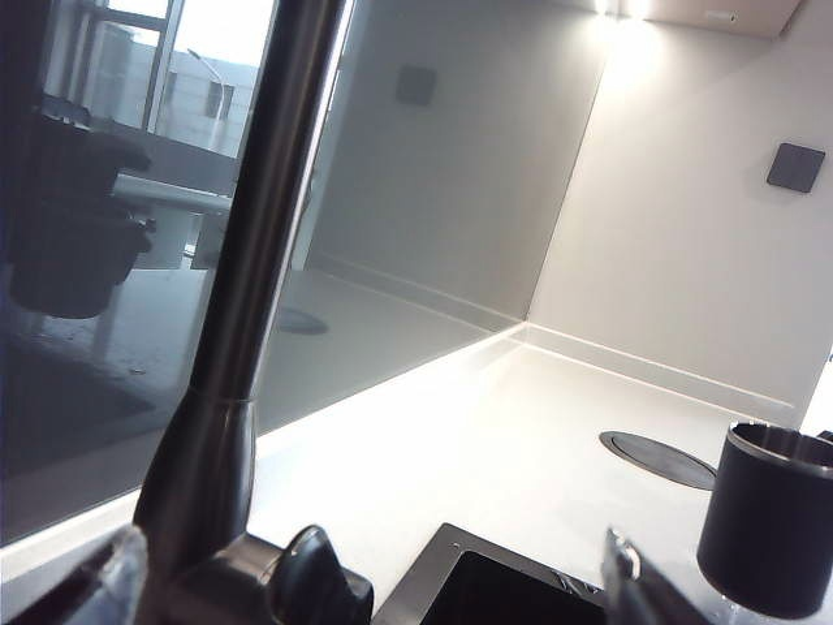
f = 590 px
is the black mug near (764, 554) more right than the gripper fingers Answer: Yes.
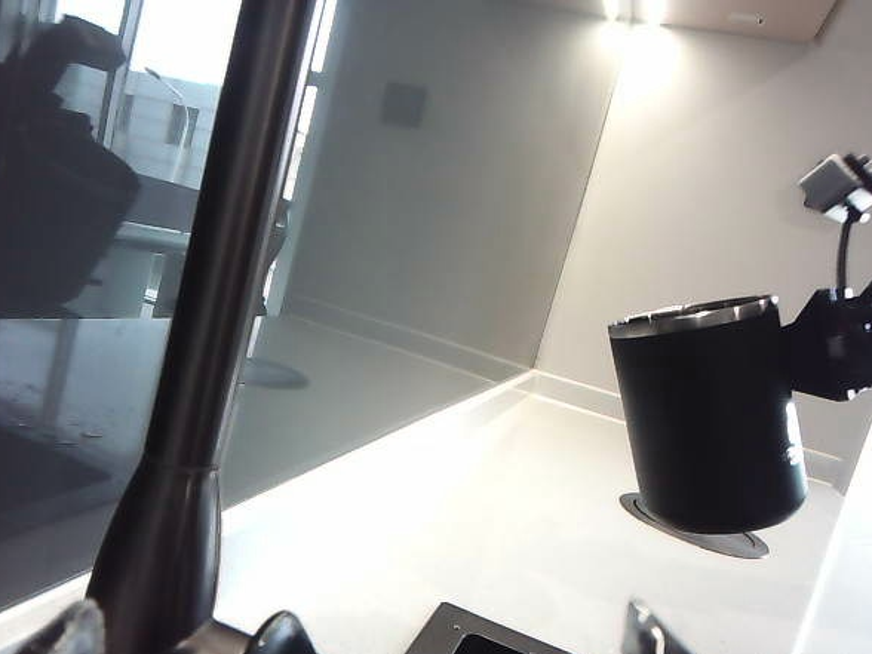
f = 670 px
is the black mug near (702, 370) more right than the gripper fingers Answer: Yes.
